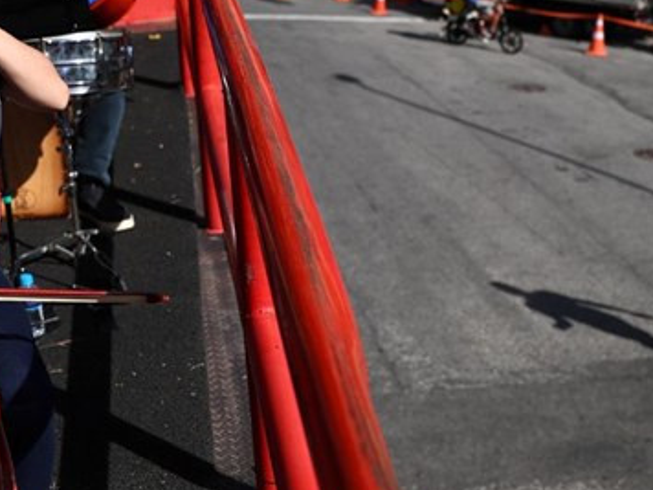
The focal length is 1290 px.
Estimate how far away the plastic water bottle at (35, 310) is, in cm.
418.0
